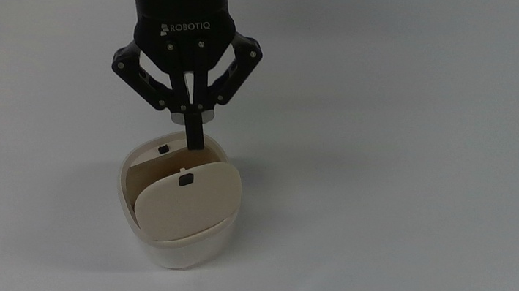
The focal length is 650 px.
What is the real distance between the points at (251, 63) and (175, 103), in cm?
7.3
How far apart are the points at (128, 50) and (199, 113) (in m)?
0.081
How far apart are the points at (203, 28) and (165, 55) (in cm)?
3.8
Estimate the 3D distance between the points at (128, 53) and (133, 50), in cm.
0.5
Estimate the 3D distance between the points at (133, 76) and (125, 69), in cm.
0.9
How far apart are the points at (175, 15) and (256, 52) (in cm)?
8.1
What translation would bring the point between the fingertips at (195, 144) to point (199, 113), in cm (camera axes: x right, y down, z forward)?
0.5, -2.7, -2.6
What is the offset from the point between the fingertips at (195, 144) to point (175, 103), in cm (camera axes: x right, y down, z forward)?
-1.5, -3.6, -3.3
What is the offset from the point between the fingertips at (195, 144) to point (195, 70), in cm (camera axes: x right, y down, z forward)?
0.3, -6.2, -5.1
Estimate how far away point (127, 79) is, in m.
0.543
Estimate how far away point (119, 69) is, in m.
0.539
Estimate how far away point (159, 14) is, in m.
0.499
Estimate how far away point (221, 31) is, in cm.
53.2
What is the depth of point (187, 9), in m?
0.495
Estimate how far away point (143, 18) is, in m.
0.523
